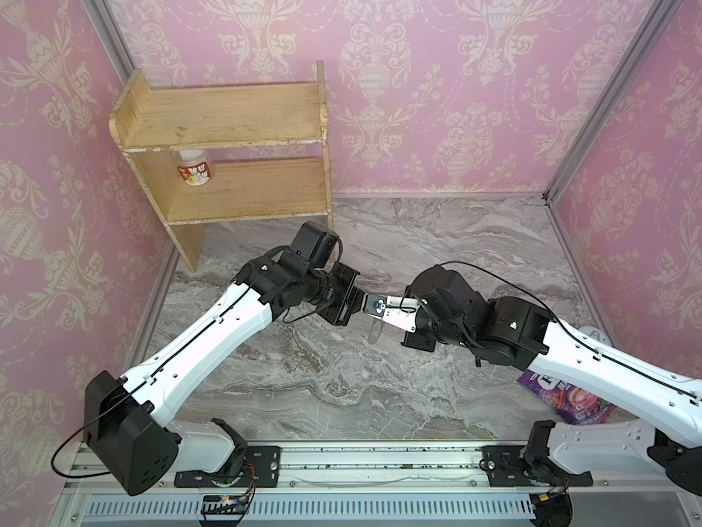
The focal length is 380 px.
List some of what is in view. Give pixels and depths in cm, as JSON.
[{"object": "wooden two-tier shelf", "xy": [236, 153], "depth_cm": 115.7}]
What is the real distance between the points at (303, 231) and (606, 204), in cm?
88.4
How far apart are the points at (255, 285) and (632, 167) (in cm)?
94.6
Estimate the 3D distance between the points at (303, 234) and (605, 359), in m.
0.42
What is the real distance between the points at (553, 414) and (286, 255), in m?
0.68
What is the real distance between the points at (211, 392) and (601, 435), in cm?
73.8
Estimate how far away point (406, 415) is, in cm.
81.0
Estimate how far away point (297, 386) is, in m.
0.85
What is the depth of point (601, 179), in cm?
104.2
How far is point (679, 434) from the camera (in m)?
0.41
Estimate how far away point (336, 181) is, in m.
1.23
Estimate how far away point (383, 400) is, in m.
0.83
